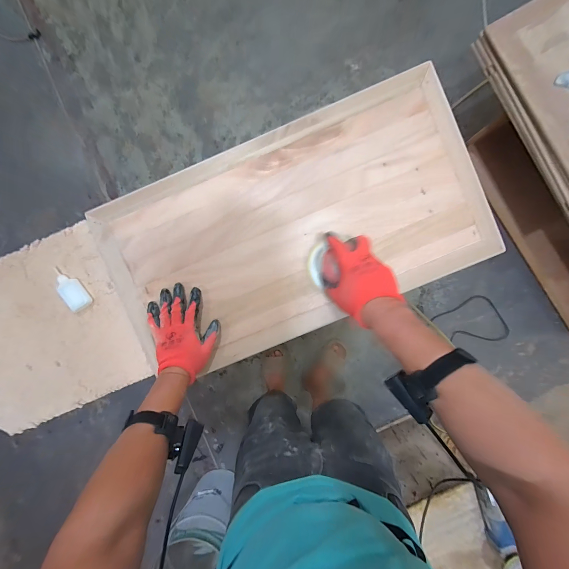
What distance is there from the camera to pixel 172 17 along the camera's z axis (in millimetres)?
1289

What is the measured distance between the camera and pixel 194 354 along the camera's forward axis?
0.490 m

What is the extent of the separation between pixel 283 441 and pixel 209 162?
0.617 meters

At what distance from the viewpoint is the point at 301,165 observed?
509 mm

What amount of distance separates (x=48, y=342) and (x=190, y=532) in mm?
935

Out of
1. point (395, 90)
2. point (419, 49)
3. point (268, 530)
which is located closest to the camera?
point (268, 530)

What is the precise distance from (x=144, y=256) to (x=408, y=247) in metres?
0.527

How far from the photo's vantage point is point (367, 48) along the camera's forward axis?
1224 millimetres

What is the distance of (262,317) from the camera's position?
525 mm

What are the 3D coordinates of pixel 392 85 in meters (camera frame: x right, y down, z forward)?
(0.208, -0.383, 0.495)

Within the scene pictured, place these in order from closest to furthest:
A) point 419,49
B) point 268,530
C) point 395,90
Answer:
point 268,530 < point 395,90 < point 419,49

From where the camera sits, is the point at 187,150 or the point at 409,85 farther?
the point at 187,150

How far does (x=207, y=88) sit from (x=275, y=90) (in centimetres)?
34.2

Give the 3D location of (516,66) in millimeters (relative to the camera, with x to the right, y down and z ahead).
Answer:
(733, -689, 815)

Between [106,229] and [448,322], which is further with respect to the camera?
[448,322]

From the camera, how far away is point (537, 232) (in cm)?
114.4

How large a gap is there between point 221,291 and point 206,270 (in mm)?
52

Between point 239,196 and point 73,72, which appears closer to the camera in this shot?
point 239,196

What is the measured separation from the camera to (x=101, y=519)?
0.874 feet

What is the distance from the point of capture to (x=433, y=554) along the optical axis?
82.5 cm

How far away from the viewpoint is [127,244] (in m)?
0.520

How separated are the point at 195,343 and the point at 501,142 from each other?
4.400 feet

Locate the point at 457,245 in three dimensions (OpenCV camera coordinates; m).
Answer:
(0.340, -0.077, 0.505)
